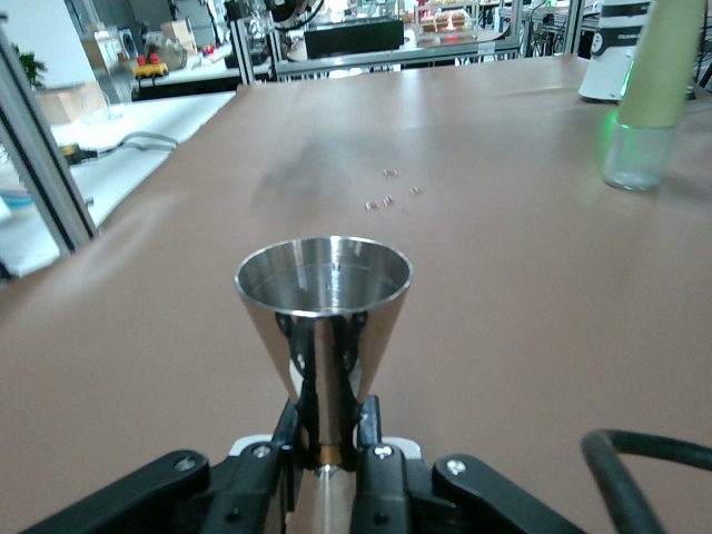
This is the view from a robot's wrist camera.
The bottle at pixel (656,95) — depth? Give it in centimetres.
52.0 centimetres.
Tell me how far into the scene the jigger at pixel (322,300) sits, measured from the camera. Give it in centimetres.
About 13.7 centimetres.
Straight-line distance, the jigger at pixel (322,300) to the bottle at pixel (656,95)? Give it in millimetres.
roughly 580 millimetres
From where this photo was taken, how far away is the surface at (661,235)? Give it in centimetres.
Looks like 48.7 centimetres.
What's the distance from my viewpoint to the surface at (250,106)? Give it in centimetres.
I'd say 129.9 centimetres.
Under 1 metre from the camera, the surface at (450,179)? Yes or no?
Yes
